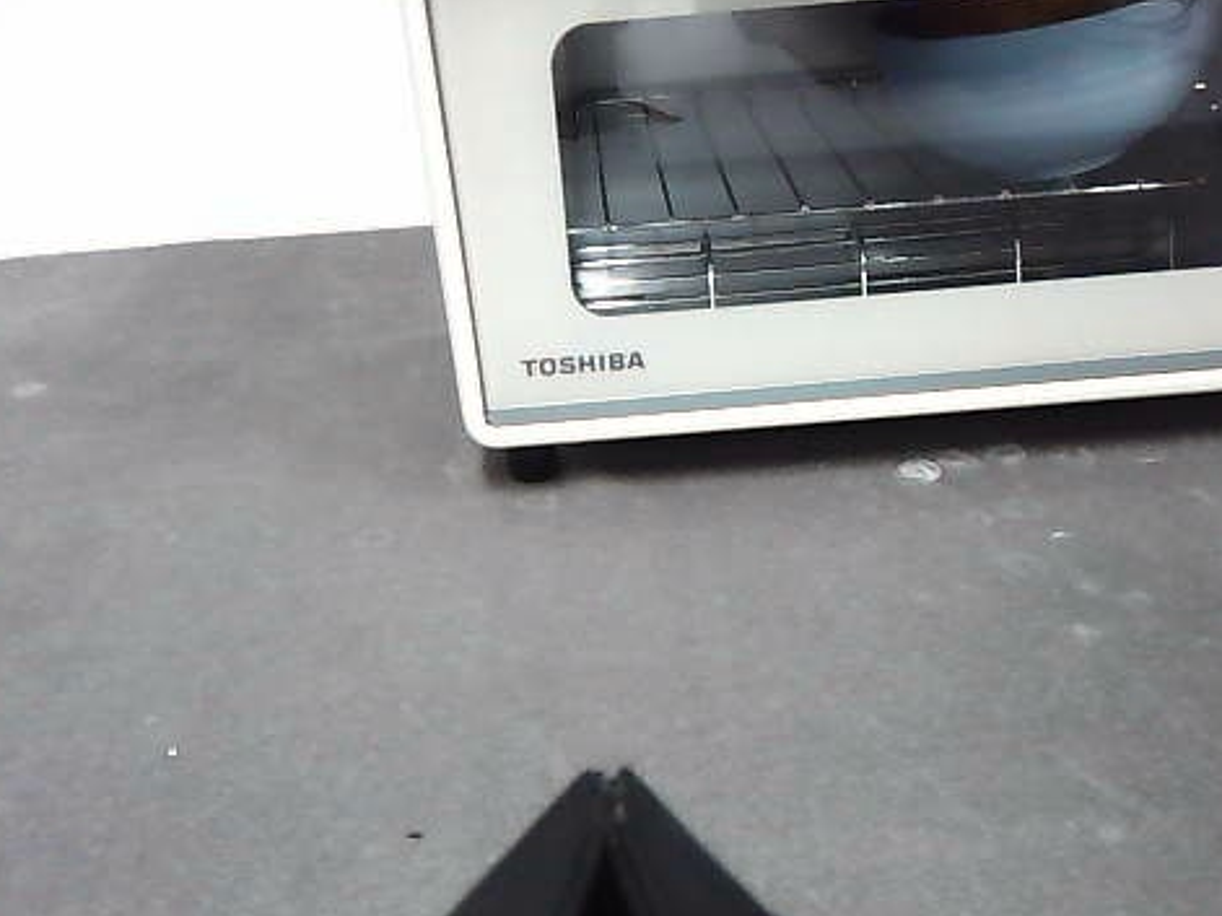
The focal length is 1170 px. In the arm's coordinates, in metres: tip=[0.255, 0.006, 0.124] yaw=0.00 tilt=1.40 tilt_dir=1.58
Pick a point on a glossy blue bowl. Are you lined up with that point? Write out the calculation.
Glossy blue bowl: pixel (1033, 81)
Where the gripper would land, going straight down: below the image
Offset right in the image: about 0.129 m
Offset up in the image: about 0.281 m
Image right, in the arm's axes = (cos(yaw), sin(yaw)) = (cos(0.00), sin(0.00)) = (1.000, 0.000)
Image up, in the arm's axes = (-sin(yaw), cos(yaw)) = (0.000, 1.000)
Move = offset right * image right + offset up * image up = 0.129 * (1.000, 0.000) + 0.281 * (0.000, 1.000) = (0.129, 0.281) m
New position = tip + move = (0.255, 0.006) + (0.129, 0.281) = (0.384, 0.287) m
Distance to move = sqrt(0.129^2 + 0.281^2) = 0.309 m
Lined up (within 0.02 m)? 0.309 >= 0.02, so no
